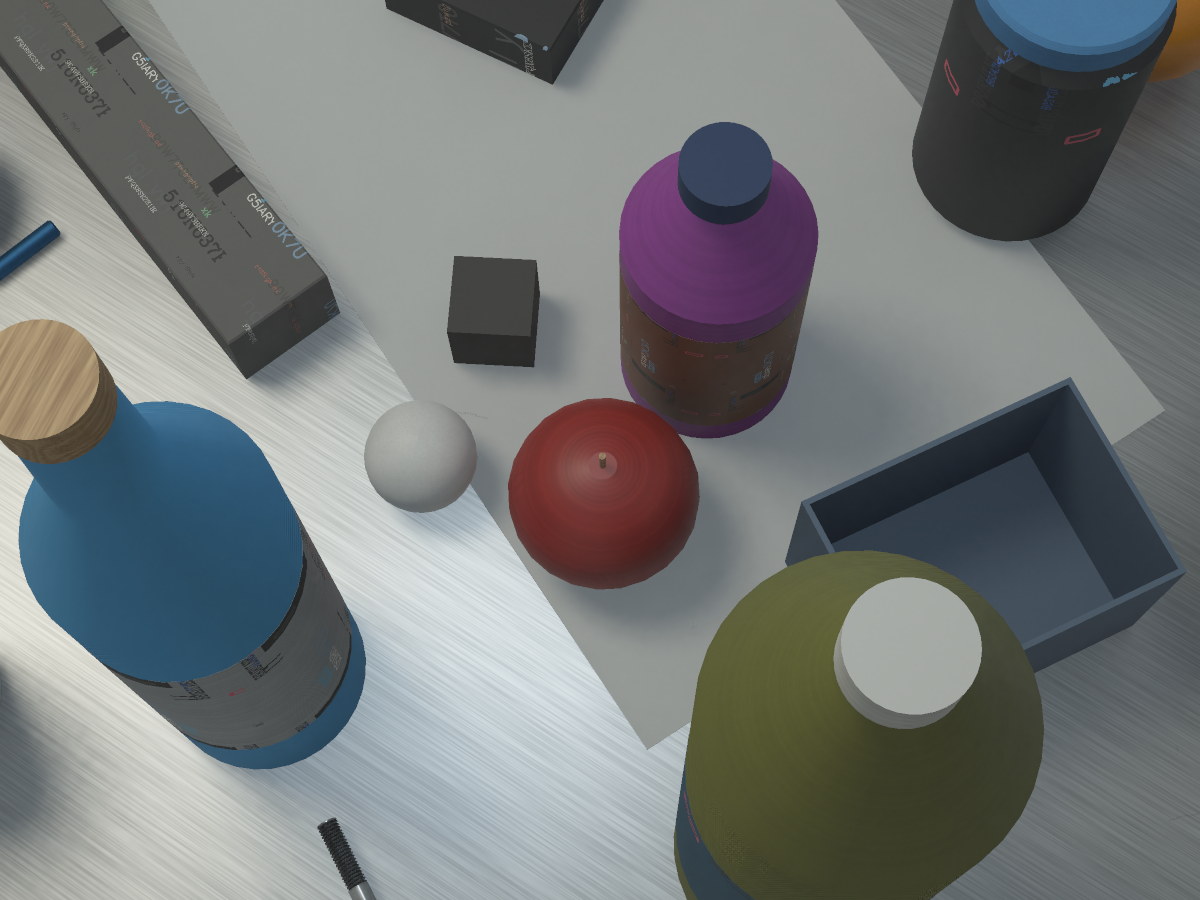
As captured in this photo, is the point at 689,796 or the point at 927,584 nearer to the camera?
the point at 927,584

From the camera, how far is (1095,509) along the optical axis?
71.0 cm

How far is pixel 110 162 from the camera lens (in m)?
0.76

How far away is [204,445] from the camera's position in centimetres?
53.1

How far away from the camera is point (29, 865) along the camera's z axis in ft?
2.32

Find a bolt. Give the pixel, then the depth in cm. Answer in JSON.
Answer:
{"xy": [345, 860], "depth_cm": 69.6}

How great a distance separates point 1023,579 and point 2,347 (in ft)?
1.38

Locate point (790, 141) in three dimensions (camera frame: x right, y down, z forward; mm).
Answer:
(79, -128, 801)

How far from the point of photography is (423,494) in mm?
719

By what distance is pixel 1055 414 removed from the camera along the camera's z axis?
0.71 m

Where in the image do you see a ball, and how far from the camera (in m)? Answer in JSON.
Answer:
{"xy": [420, 456], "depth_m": 0.713}

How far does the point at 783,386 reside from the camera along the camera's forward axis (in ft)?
2.46

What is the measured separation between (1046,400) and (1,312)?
41.3 cm

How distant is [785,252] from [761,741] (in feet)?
0.75

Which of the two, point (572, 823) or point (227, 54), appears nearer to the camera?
point (572, 823)

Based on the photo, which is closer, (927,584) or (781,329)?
(927,584)

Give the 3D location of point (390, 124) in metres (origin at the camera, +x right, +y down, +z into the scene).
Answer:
(-0.087, -0.136, 0.806)

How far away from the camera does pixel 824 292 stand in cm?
77.8

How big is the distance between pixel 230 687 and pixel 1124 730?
333mm
